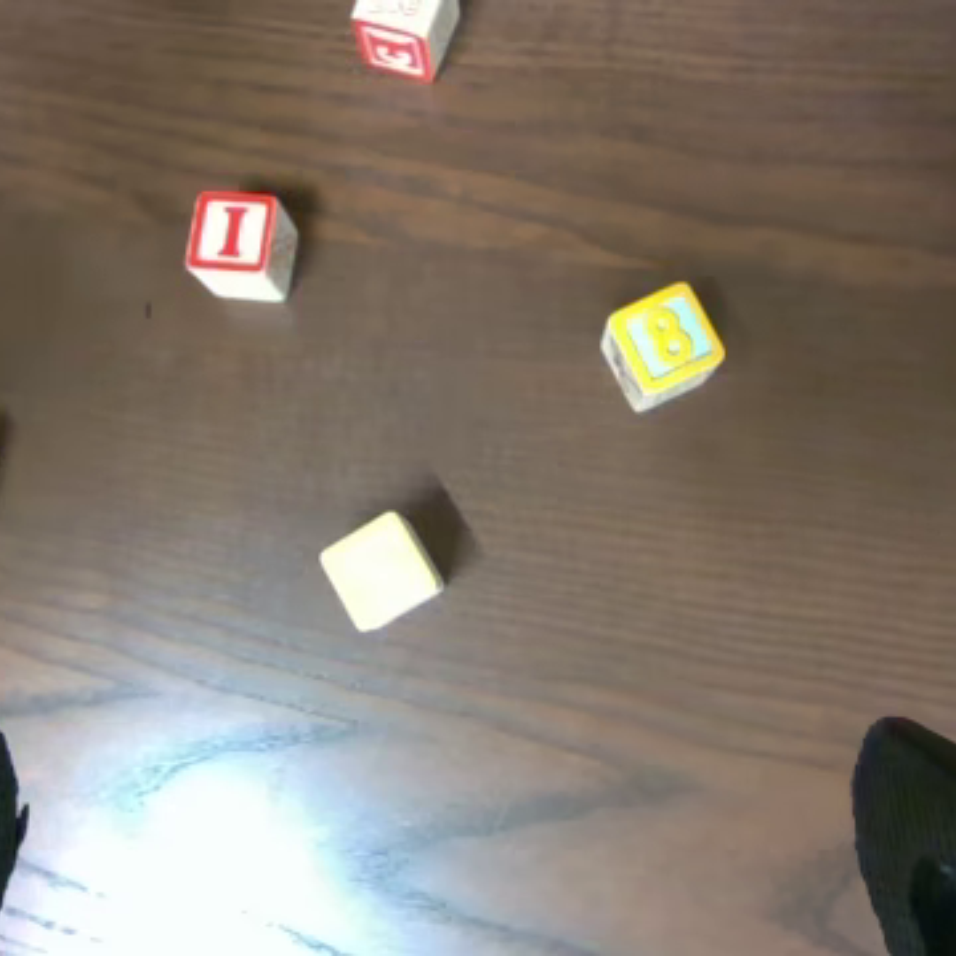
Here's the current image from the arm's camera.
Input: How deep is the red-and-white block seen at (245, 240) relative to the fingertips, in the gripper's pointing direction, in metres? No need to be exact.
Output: 0.24 m
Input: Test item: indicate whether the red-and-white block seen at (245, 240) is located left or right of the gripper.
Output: left
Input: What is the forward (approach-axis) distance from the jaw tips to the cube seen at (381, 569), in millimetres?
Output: 173 mm
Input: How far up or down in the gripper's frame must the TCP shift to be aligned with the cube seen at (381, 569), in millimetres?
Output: down: 75 mm
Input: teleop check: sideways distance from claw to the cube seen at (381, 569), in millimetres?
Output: left: 15 mm
